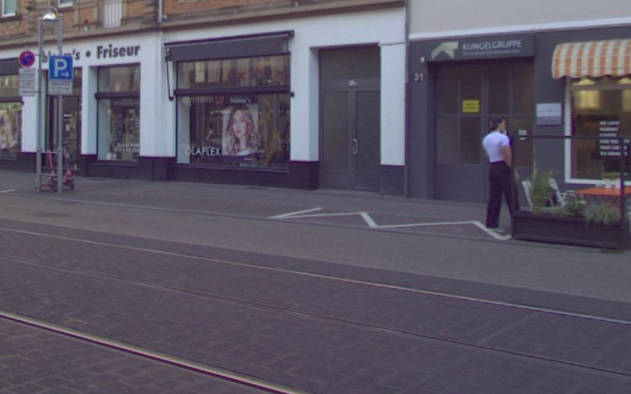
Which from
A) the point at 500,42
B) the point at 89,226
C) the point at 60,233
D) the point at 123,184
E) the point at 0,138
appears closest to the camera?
the point at 60,233

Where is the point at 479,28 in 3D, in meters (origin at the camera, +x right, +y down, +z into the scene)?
(3.32, -3.39, 16.54)

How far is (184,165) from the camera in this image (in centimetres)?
2123

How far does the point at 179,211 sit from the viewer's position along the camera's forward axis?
15.4 meters

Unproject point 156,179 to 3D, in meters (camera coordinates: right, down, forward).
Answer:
(-4.44, -0.45, 21.54)

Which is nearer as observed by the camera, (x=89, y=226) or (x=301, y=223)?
(x=89, y=226)

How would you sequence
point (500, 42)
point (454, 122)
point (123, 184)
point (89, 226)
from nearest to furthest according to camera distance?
1. point (89, 226)
2. point (500, 42)
3. point (454, 122)
4. point (123, 184)

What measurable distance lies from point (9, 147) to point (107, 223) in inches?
618

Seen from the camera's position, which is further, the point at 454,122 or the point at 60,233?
the point at 454,122

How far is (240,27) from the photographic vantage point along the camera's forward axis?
1990 centimetres

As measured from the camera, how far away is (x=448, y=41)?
55.3 feet

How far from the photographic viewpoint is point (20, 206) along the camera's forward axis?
1528 centimetres

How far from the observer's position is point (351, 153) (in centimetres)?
1882

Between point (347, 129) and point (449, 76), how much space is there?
2.60 m

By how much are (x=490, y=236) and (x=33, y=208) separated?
8.53 meters

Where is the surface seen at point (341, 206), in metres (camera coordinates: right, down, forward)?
(0.50, 0.17, 16.14)

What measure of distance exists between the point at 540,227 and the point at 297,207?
5.33 meters

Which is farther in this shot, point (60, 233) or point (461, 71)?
point (461, 71)

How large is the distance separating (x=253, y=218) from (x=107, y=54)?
10365mm

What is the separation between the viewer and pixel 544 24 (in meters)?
15.9

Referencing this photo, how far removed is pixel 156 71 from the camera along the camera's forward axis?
21365 mm

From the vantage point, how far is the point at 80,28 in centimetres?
2297

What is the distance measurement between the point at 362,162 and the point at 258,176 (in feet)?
8.84
